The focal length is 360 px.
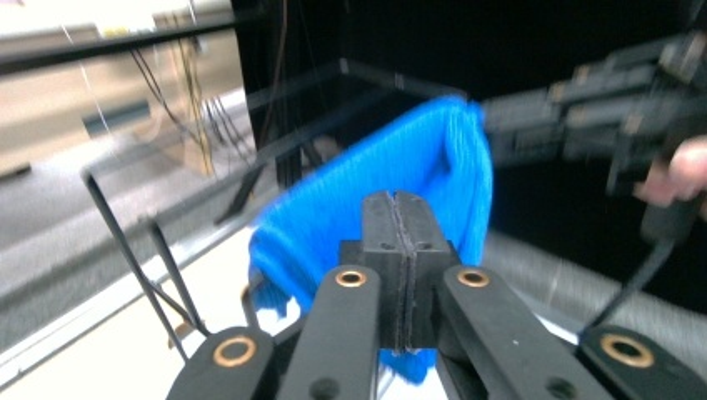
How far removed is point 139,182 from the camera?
5.113 ft

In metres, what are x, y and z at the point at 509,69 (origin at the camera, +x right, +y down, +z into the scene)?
(0.451, -0.374, 1.029)

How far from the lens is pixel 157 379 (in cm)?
34.4

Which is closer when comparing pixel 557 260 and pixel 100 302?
pixel 100 302

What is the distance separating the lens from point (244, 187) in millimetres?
1380

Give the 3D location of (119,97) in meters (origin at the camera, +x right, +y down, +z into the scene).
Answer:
(-0.769, -0.337, 1.183)

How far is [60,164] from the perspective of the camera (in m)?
1.611

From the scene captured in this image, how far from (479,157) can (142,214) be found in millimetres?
1517

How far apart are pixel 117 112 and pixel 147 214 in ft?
1.327

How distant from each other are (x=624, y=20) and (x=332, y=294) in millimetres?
1075

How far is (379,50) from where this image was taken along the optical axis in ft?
4.093

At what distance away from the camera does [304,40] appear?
4.158ft

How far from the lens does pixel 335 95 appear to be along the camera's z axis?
144.7 cm

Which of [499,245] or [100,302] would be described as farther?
[499,245]

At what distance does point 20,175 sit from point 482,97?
1877 mm

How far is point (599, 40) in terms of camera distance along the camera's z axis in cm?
87.3

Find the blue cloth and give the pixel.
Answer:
(367, 195)

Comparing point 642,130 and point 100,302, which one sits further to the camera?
point 100,302
